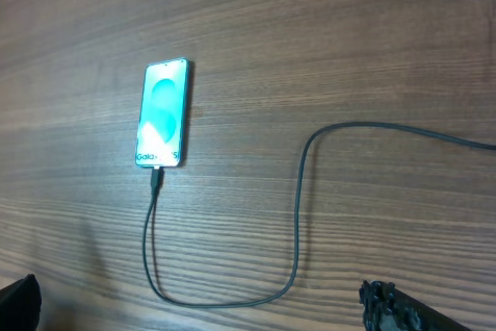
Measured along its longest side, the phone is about 0.145 metres.
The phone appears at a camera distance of 0.452 metres.
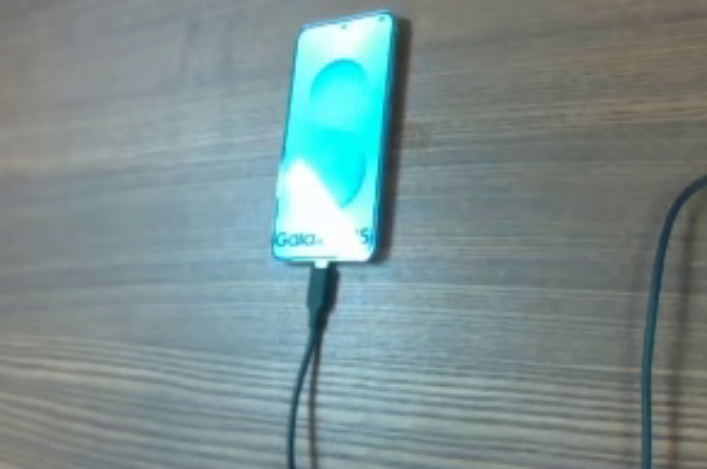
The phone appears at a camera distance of 0.454 metres.
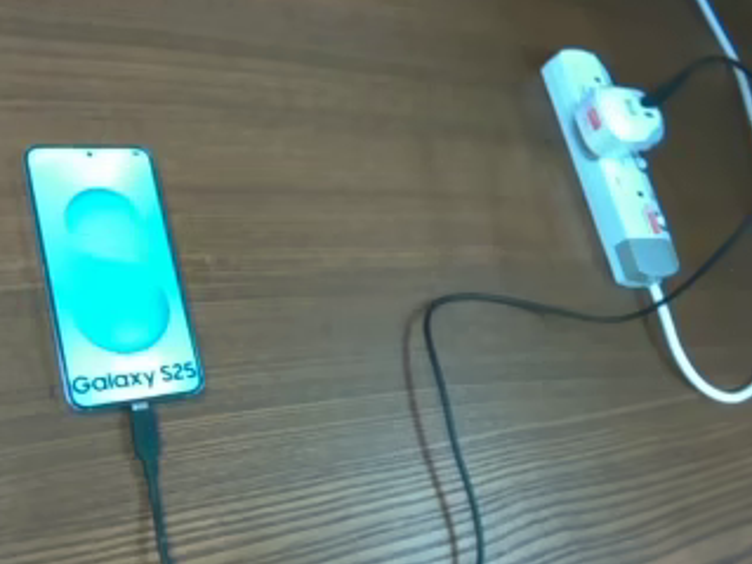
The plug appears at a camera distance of 0.574 metres.
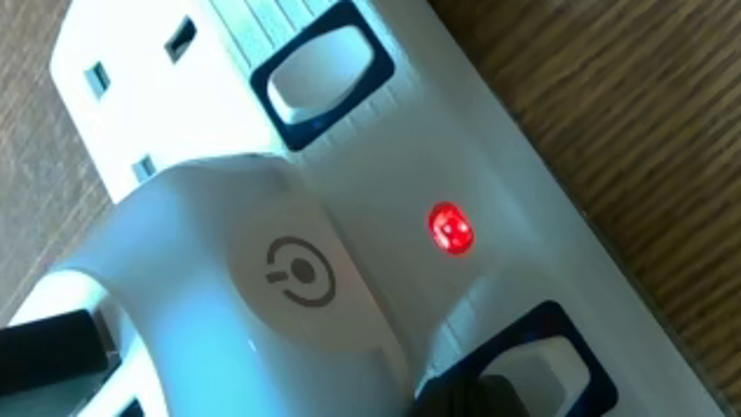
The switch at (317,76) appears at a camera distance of 0.114 metres.
